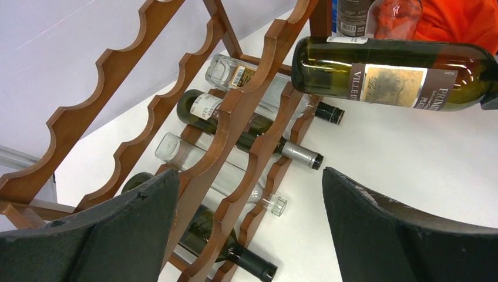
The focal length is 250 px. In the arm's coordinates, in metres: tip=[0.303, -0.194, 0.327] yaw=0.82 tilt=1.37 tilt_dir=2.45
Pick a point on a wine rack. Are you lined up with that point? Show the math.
Wine rack: pixel (21, 183)
Where the gripper would land if lowered vertically: (304, 237)
Gap right in the image ≈ -0.296 m
Gap up in the image ≈ 0.041 m
Image right, in the arm's axes = (cos(yaw), sin(yaw)) = (cos(0.82), sin(0.82)) = (0.682, 0.731)
Image up, in the arm's axes = (-sin(yaw), cos(yaw)) = (-0.731, 0.682)
Move = gap right * image right + gap up * image up = -0.296 * (0.682, 0.731) + 0.041 * (-0.731, 0.682) = (-0.232, -0.188) m
Goal = tip + move = (0.303, -0.194) + (-0.232, -0.188) = (0.071, -0.382) m
Distance to move = sqrt((-0.232)^2 + (-0.188)^2) = 0.299 m
Lined up (within 0.02 m)? 0.299 >= 0.02, so no
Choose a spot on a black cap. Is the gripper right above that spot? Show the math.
Black cap: pixel (329, 113)
Where the gripper would land if lowered vertically: (304, 237)
Gap right in the image ≈ 0.069 m
Gap up in the image ≈ 0.201 m
Image right, in the arm's axes = (cos(yaw), sin(yaw)) = (cos(0.82), sin(0.82)) = (0.682, 0.731)
Image up, in the arm's axes = (-sin(yaw), cos(yaw)) = (-0.731, 0.682)
Move = gap right * image right + gap up * image up = 0.069 * (0.682, 0.731) + 0.201 * (-0.731, 0.682) = (-0.100, 0.188) m
Goal = tip + move = (0.303, -0.194) + (-0.100, 0.188) = (0.203, -0.006) m
Distance to move = sqrt((-0.100)^2 + 0.188^2) = 0.213 m
Lined up (within 0.02 m)? 0.213 >= 0.02, so no
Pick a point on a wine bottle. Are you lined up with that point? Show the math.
Wine bottle: pixel (198, 105)
Where the gripper would land if lowered vertically: (304, 237)
Gap right in the image ≈ -0.165 m
Gap up in the image ≈ 0.230 m
Image right, in the arm's axes = (cos(yaw), sin(yaw)) = (cos(0.82), sin(0.82)) = (0.682, 0.731)
Image up, in the arm's axes = (-sin(yaw), cos(yaw)) = (-0.731, 0.682)
Move = gap right * image right + gap up * image up = -0.165 * (0.682, 0.731) + 0.230 * (-0.731, 0.682) = (-0.281, 0.036) m
Goal = tip + move = (0.303, -0.194) + (-0.281, 0.036) = (0.022, -0.158) m
Distance to move = sqrt((-0.281)^2 + 0.036^2) = 0.283 m
Lined up (within 0.02 m)? 0.283 >= 0.02, so no
